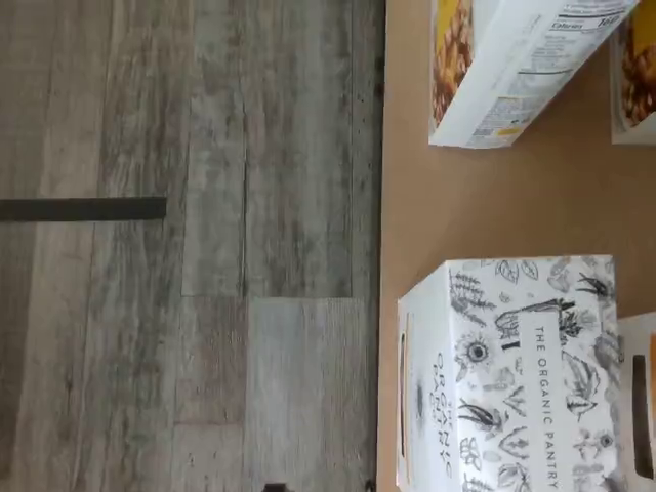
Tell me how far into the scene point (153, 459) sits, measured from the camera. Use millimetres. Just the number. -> 467
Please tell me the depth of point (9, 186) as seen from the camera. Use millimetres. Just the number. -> 502
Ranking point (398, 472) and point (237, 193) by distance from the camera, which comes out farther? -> point (237, 193)
